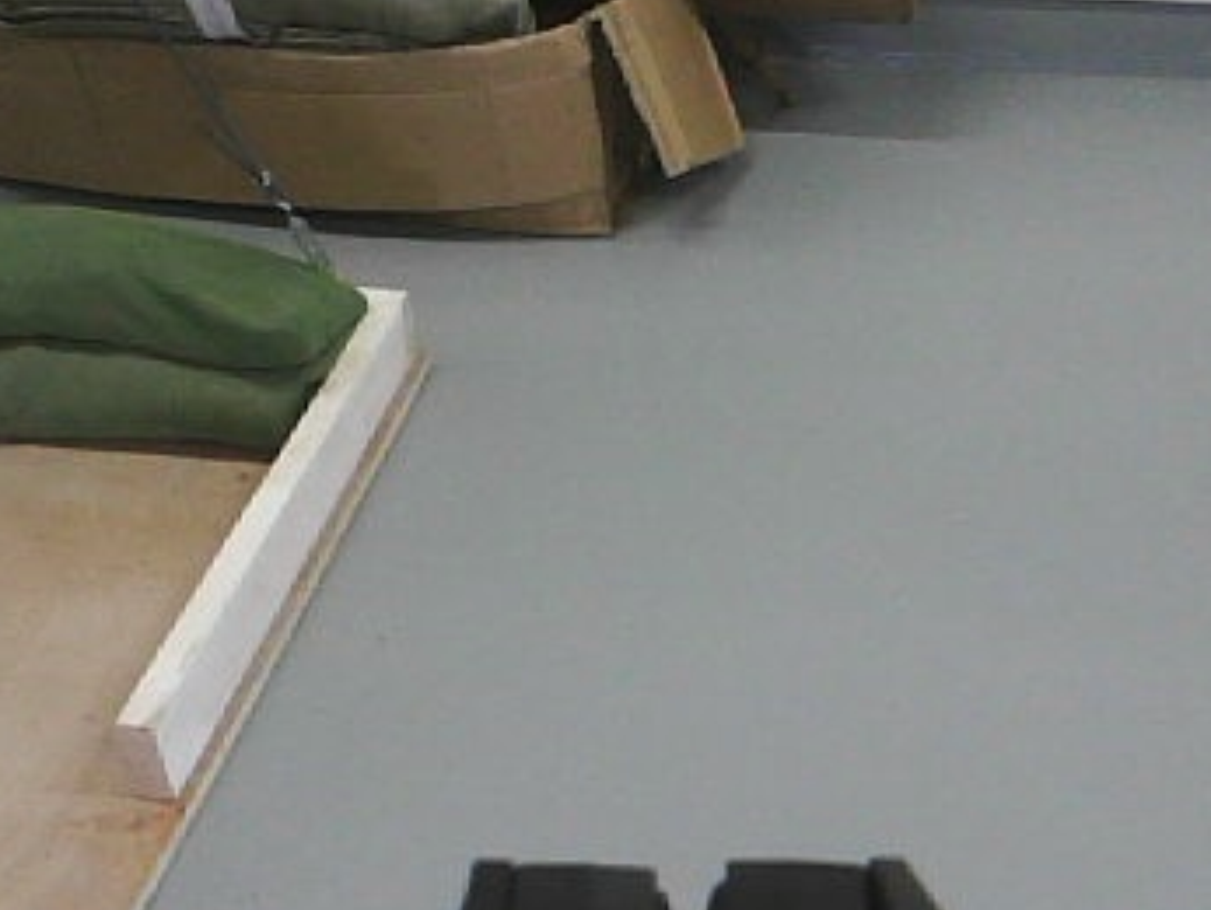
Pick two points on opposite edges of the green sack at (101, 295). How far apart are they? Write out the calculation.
Actual size ≈ 13.2 cm
Edges: (96, 343), (110, 211)
Size in the image = √((110 - 96)² + (343 - 211)²) = 133 px
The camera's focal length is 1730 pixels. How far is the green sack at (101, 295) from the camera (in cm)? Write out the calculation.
Depth = focal length · actual size / size in the image = 1730 · 13.2 / 133 = 171.7 cm
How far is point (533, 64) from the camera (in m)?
1.915
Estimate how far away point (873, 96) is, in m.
2.366
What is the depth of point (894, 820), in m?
1.315
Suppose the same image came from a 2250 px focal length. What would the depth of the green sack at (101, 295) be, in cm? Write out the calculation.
Depth = focal length · actual size / size in the image = 2250 · 13.2 / 133 = 223.3 cm
